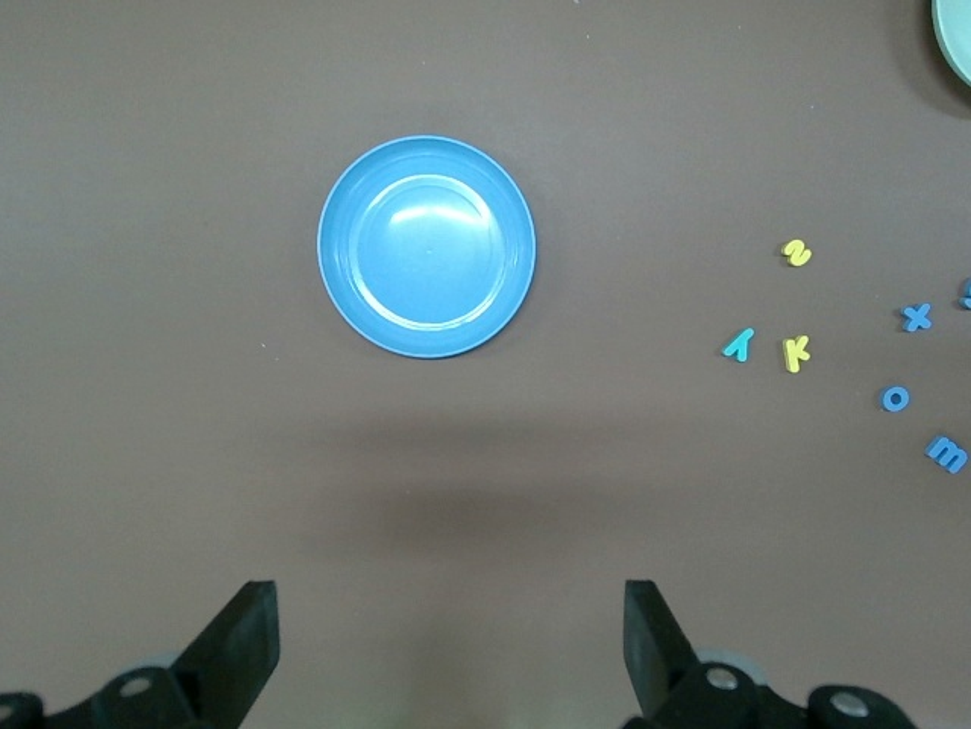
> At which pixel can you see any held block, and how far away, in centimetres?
I don't see any held block in this image.
